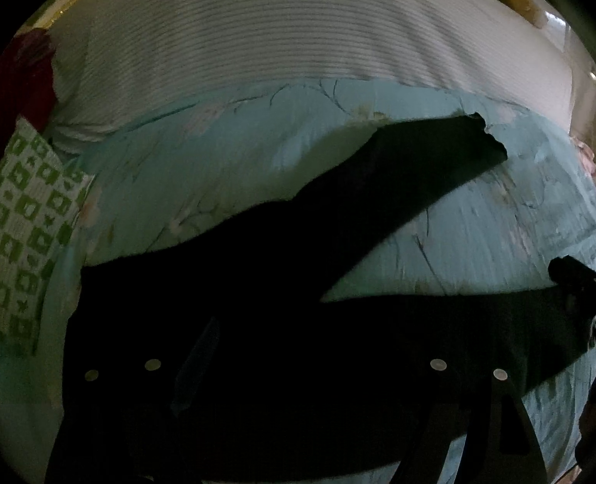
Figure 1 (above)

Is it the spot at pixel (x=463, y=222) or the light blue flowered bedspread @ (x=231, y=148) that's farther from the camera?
the light blue flowered bedspread @ (x=231, y=148)
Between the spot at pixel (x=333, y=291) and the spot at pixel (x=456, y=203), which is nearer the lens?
the spot at pixel (x=333, y=291)
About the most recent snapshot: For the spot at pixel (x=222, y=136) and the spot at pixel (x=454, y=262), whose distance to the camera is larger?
the spot at pixel (x=222, y=136)
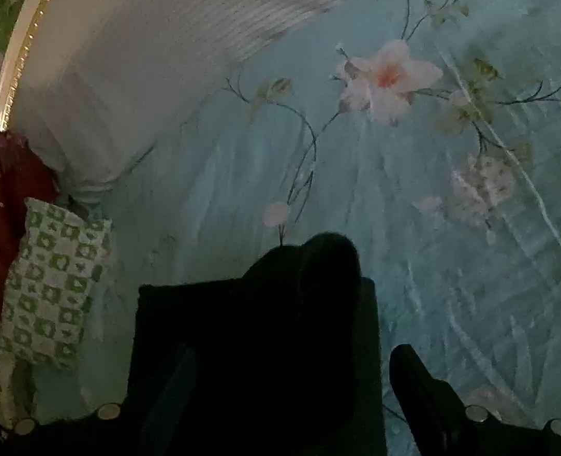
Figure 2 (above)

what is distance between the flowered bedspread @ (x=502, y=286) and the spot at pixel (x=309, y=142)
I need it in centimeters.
about 20.6 cm
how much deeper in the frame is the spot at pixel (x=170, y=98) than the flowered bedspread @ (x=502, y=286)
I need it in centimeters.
about 31.1 cm
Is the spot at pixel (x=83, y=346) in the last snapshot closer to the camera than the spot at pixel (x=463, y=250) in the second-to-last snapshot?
no
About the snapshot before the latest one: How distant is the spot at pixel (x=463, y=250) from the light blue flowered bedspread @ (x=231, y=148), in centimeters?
about 30.1 cm
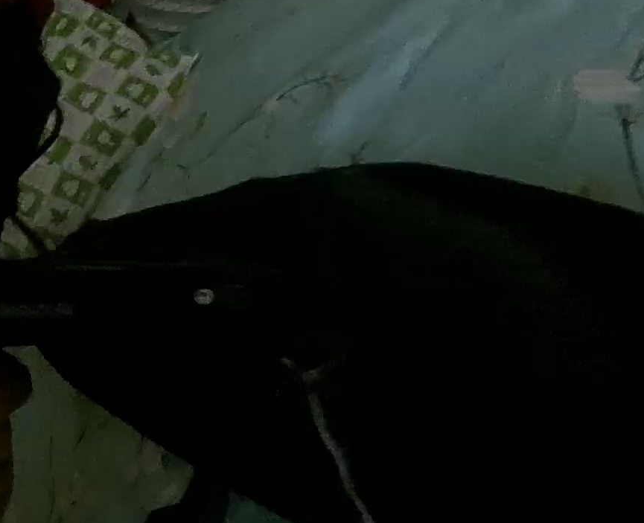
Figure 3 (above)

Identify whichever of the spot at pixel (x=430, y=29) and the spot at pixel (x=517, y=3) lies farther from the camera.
the spot at pixel (x=430, y=29)
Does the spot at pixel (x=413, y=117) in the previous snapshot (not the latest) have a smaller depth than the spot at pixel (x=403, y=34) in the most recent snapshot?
yes
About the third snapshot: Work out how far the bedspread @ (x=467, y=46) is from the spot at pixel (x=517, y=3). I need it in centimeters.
about 4.6 cm
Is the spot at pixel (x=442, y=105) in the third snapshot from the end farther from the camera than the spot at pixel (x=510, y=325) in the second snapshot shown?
yes
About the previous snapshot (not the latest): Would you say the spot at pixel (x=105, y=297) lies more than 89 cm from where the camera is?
no
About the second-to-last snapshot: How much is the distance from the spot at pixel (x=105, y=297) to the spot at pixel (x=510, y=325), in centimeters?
about 55.6 cm
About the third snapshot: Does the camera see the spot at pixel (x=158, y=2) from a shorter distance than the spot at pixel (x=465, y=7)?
no
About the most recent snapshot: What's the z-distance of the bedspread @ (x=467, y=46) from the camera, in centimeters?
about 23.3 cm
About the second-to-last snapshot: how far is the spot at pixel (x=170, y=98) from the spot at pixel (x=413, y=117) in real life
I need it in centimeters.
about 37.3 cm
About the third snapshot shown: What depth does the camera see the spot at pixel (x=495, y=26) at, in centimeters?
about 22.6 cm
